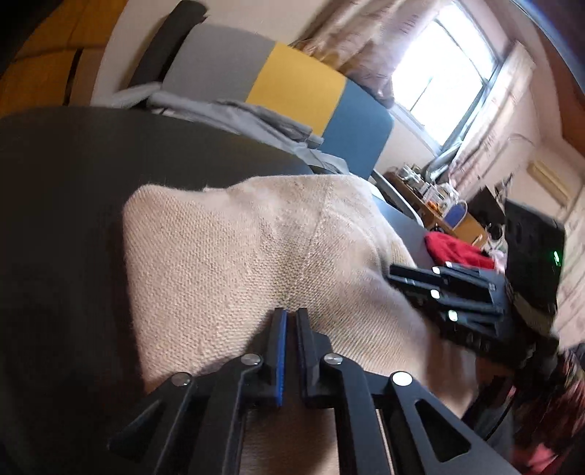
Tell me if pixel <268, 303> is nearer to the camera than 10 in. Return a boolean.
True
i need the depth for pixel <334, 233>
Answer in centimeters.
18.4
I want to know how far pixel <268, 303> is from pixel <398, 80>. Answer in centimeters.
166.4
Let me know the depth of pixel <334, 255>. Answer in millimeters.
170
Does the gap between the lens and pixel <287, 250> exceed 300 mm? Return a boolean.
False
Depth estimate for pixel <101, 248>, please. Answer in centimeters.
11.6
